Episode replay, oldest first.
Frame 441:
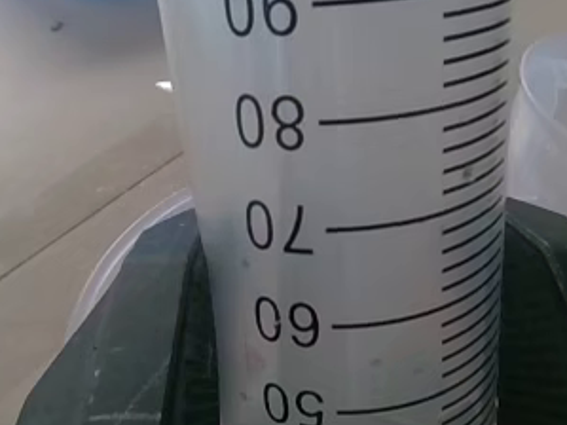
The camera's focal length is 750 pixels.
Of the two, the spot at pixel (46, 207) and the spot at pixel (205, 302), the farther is the spot at pixel (46, 207).
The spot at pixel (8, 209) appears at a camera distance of 251mm.
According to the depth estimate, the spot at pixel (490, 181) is 70mm from the camera.
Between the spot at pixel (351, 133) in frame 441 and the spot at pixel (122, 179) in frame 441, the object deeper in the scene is the spot at pixel (122, 179) in frame 441.
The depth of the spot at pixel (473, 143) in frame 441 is 67mm.
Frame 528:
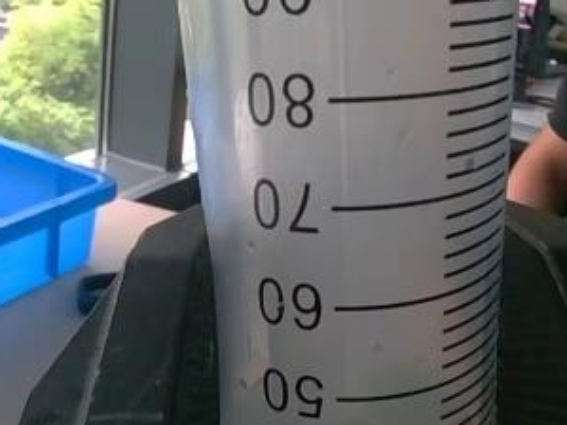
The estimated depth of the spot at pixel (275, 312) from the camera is 70mm.
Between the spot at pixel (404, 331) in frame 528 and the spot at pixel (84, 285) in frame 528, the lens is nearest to the spot at pixel (404, 331) in frame 528.
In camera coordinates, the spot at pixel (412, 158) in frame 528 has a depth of 65mm.
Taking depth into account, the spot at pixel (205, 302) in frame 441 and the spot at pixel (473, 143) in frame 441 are 31mm apart.
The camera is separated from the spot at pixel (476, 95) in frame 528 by 66mm.
